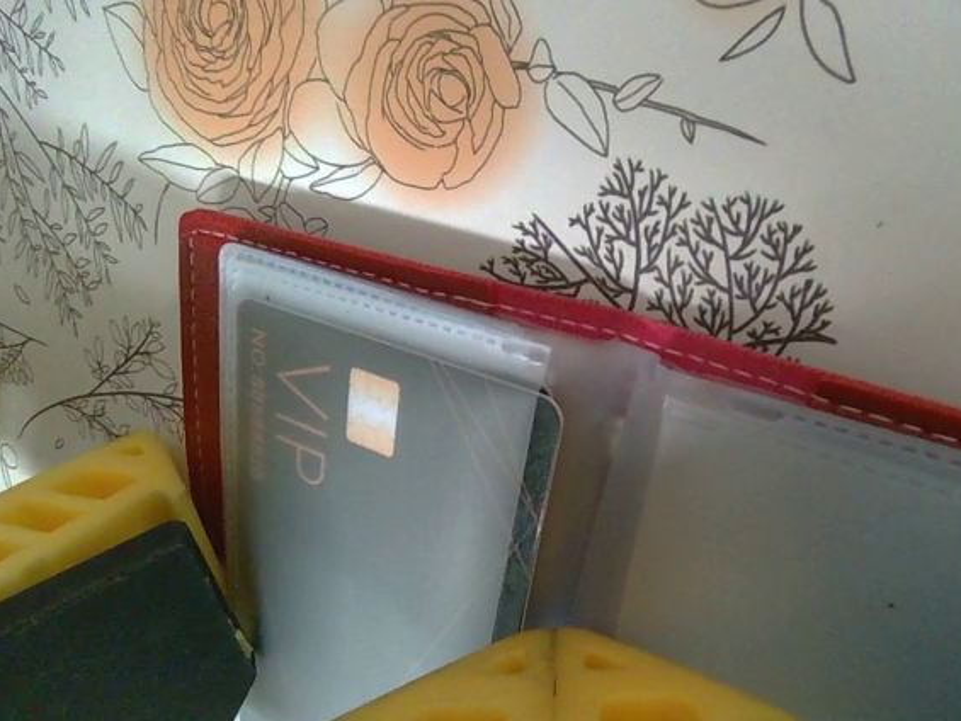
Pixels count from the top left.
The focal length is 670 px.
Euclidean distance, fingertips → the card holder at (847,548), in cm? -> approx. 4.3 cm
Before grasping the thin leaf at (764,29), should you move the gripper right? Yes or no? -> yes
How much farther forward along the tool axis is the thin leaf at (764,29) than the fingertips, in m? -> approx. 0.013 m
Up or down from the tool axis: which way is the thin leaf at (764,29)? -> up
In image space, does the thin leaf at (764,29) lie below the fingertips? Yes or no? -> no
